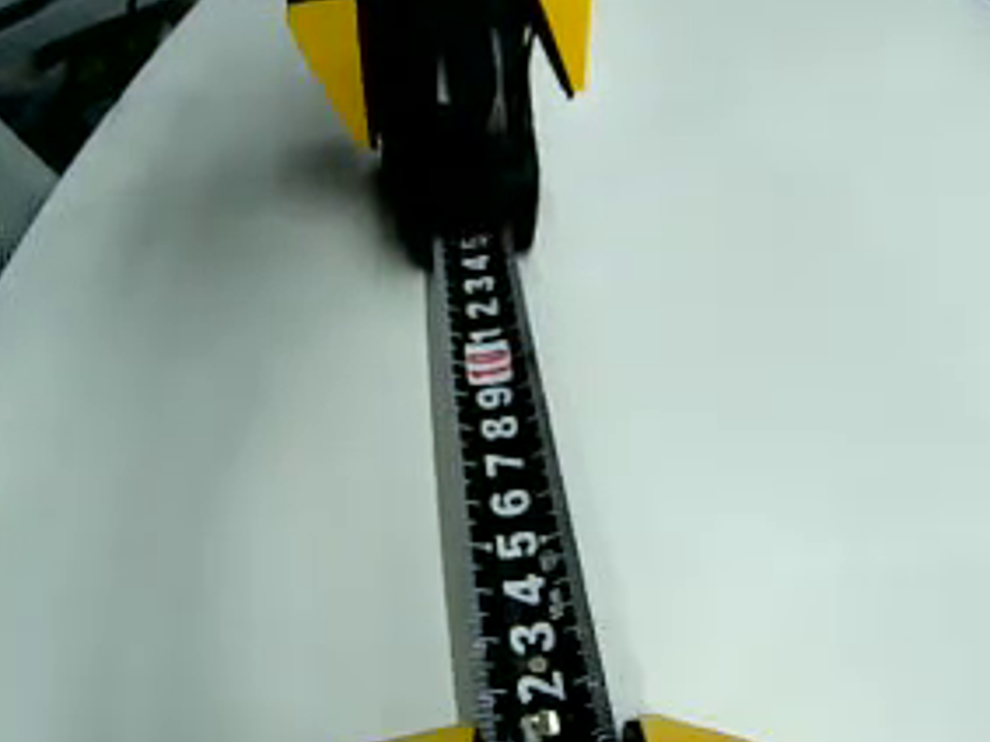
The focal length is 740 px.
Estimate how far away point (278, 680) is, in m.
0.132
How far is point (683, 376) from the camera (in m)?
0.182
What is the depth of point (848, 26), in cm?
33.8
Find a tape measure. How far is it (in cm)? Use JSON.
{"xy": [529, 659], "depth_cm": 12.5}
